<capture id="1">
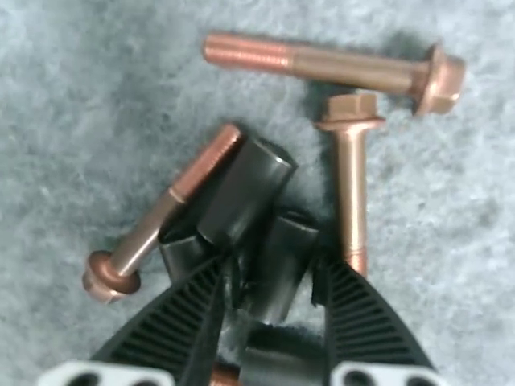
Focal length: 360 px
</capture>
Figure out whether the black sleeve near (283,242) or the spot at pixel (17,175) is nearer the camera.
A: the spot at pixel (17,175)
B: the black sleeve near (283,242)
B
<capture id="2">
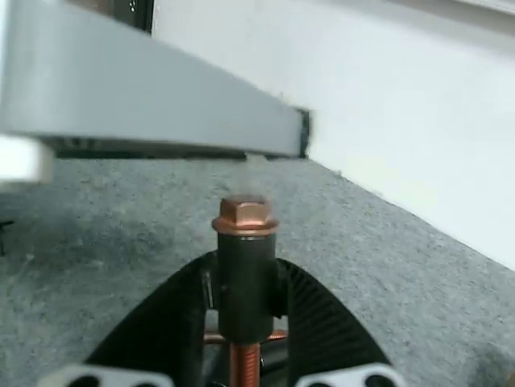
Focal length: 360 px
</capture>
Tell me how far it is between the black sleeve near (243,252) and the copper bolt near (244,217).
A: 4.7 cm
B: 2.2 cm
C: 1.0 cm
C
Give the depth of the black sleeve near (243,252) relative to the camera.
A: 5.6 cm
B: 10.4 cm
B
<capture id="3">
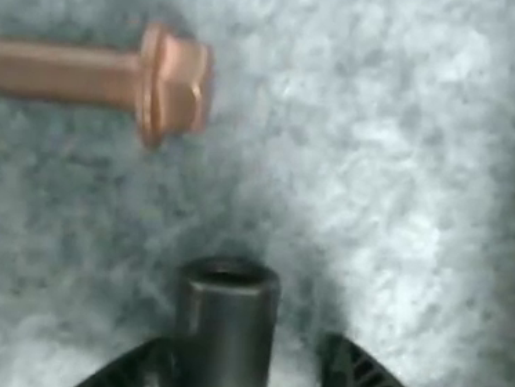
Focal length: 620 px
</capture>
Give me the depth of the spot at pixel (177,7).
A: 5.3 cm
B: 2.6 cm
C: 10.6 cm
C
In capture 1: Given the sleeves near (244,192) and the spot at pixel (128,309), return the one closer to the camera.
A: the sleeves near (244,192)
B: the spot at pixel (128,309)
A
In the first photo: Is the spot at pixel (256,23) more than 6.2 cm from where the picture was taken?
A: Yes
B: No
A
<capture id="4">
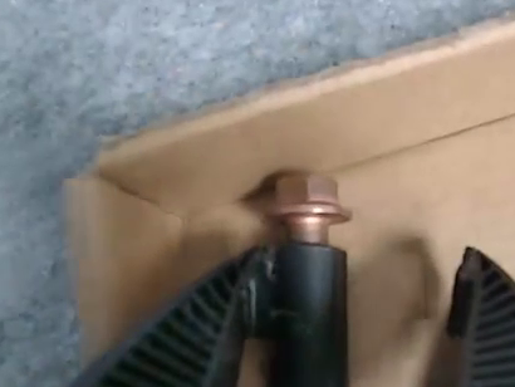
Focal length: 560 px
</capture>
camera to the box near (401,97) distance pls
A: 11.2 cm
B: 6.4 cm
A
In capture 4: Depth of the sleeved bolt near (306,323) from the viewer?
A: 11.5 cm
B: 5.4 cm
A
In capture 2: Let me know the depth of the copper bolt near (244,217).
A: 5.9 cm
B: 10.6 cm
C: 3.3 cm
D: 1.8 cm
B
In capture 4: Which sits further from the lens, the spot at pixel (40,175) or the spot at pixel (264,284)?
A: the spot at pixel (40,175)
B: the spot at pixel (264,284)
A
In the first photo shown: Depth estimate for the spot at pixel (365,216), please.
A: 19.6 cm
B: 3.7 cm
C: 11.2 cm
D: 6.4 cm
C
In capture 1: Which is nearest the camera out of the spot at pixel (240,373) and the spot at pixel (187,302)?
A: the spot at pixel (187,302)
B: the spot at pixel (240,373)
A
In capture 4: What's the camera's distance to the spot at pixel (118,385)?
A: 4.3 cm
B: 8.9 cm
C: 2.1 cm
B
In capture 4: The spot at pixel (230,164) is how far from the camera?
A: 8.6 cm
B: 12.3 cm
B
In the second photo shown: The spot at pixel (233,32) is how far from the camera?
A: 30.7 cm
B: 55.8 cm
B
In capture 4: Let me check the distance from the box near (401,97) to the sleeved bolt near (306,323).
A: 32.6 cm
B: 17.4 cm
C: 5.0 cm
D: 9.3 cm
C
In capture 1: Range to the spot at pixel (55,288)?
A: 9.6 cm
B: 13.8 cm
B
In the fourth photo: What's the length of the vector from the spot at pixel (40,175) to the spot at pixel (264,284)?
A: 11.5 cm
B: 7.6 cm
B
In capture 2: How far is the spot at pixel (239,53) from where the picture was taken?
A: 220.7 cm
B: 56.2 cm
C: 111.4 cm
B
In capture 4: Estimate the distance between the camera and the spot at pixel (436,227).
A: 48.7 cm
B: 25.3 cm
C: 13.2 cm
C
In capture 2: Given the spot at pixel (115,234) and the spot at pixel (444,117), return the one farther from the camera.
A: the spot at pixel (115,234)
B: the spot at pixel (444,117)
B
